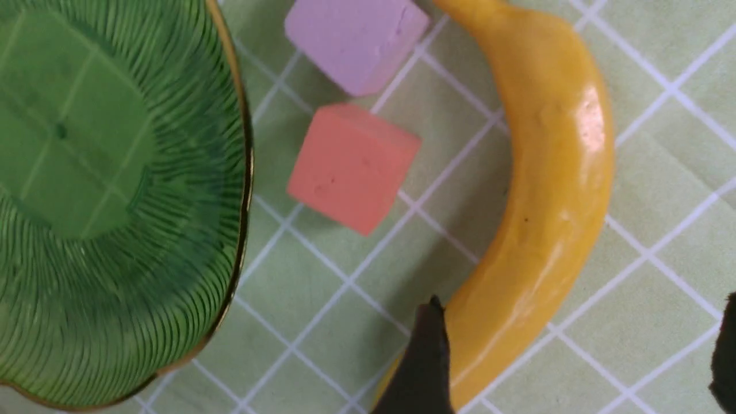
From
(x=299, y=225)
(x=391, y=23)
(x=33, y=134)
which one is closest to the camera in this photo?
(x=391, y=23)

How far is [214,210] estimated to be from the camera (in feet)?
0.798

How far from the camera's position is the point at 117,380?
0.257 metres

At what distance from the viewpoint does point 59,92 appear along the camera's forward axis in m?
0.256

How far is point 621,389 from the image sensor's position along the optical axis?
8.81 inches

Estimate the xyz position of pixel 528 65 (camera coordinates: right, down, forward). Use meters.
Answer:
(0.049, -0.050, 0.173)

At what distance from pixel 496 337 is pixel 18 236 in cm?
26.0

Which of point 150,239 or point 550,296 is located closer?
point 550,296

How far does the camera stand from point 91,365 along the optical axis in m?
0.270

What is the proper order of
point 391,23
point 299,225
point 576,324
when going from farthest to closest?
point 299,225, point 576,324, point 391,23

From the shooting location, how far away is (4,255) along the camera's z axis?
28.8cm

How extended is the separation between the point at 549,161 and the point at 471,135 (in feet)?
0.141

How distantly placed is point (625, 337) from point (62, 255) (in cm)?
28.2

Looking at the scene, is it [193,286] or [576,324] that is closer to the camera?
[576,324]

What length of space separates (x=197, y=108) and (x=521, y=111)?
143mm

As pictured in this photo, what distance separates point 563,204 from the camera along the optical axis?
179 mm

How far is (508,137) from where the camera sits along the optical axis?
0.681ft

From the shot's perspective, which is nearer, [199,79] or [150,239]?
[199,79]

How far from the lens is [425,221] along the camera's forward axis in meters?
0.226

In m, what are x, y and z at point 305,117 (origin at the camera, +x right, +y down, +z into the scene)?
(-0.032, -0.044, 0.228)

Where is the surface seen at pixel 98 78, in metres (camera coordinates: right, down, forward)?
(-0.132, -0.065, 0.247)

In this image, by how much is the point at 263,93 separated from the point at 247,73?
1.1 cm

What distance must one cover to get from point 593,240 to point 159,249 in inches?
7.95
